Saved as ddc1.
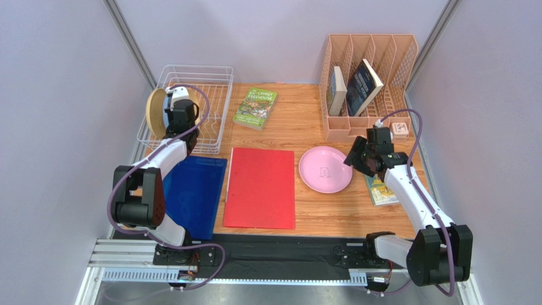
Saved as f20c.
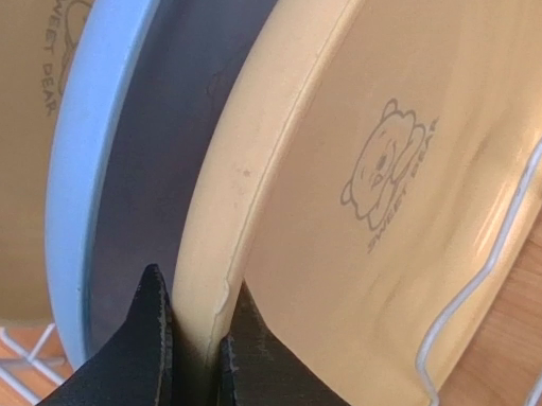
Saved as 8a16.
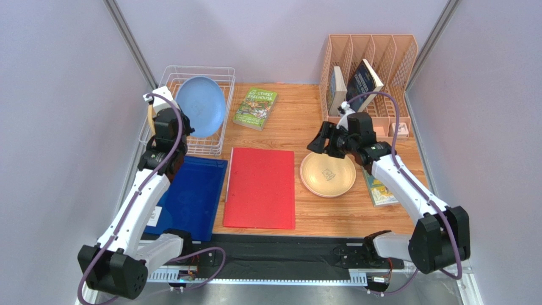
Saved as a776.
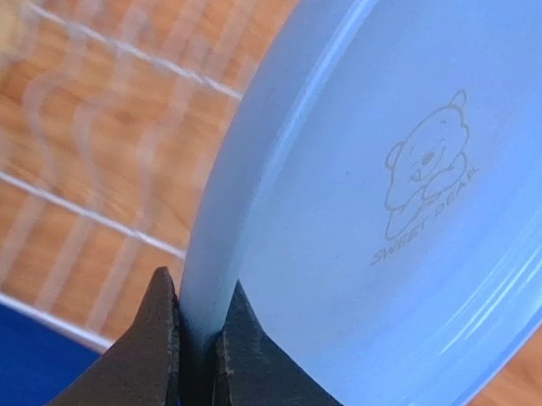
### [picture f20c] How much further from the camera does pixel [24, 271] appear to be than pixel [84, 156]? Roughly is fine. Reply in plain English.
Something like 0.10 m.

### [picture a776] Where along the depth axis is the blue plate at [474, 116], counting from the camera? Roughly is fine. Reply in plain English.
It's roughly 0.18 m from the lens.

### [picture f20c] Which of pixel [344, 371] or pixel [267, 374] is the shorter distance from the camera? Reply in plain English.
Pixel [267, 374] is in front.

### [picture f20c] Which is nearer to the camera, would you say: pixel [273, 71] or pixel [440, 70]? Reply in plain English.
Pixel [273, 71] is nearer the lens.

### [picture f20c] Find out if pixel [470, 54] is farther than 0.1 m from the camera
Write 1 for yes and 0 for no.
1

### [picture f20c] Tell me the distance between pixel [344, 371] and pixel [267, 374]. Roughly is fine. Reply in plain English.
Around 0.12 m.

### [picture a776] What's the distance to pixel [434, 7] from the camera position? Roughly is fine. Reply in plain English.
Depth: 0.14 m.

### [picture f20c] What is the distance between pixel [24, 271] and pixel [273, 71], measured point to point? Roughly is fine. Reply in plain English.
Estimated: 0.15 m.

